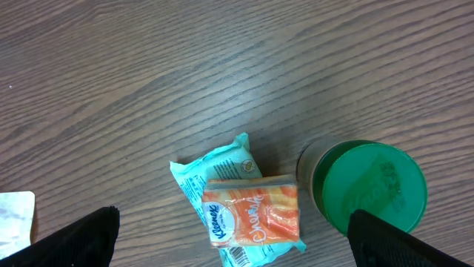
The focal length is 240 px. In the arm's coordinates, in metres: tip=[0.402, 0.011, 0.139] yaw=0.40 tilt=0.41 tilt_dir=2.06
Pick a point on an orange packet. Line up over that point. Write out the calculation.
Orange packet: at (249, 206)
Where the gripper would land: (240, 169)
Error right in the picture ≈ 0.008 m
Error up in the picture ≈ -0.025 m
Picture right, in the arm's axes = (cos(yaw), sin(yaw)) = (cos(0.40), sin(0.40)) = (0.921, 0.389)
Picture up, in the arm's axes = (-sin(yaw), cos(yaw)) = (-0.389, 0.921)
Move = error right × picture right + error up × picture up = 0.008 × (0.921, 0.389) + (-0.025) × (-0.389, 0.921) = (0.017, -0.020) m
New position = tip + move = (0.402, 0.011) + (0.017, -0.020) = (0.419, -0.009) m
Length of the move = √(0.017² + (-0.020)²) = 0.026 m
Lined up before moving (within 0.02 m)? 0.026 ≥ 0.02, so no
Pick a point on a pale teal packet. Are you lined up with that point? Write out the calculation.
Pale teal packet: at (227, 163)
Where the gripper would land: (240, 169)
Error right in the picture ≈ -0.011 m
Error up in the picture ≈ 0.006 m
Picture right, in the arm's axes = (cos(yaw), sin(yaw)) = (cos(0.40), sin(0.40)) = (0.921, 0.389)
Picture up, in the arm's axes = (-sin(yaw), cos(yaw)) = (-0.389, 0.921)
Move = error right × picture right + error up × picture up = -0.011 × (0.921, 0.389) + 0.006 × (-0.389, 0.921) = (-0.012, 0.001) m
New position = tip + move = (0.402, 0.011) + (-0.012, 0.001) = (0.390, 0.012) m
Length of the move = √((-0.012)² + 0.001²) = 0.012 m
Lined up (within 0.02 m)? 0.012 < 0.02, so yes
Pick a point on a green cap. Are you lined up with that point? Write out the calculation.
Green cap: at (374, 180)
Where the gripper would land: (240, 169)
Error right in the picture ≈ 0.086 m
Error up in the picture ≈ 0.004 m
Picture right, in the arm's axes = (cos(yaw), sin(yaw)) = (cos(0.40), sin(0.40)) = (0.921, 0.389)
Picture up, in the arm's axes = (-sin(yaw), cos(yaw)) = (-0.389, 0.921)
Move = error right × picture right + error up × picture up = 0.086 × (0.921, 0.389) + 0.004 × (-0.389, 0.921) = (0.078, 0.037) m
New position = tip + move = (0.402, 0.011) + (0.078, 0.037) = (0.480, 0.048) m
Length of the move = √(0.078² + 0.037²) = 0.086 m
Lined up (within 0.02 m)? 0.086 ≥ 0.02, so no
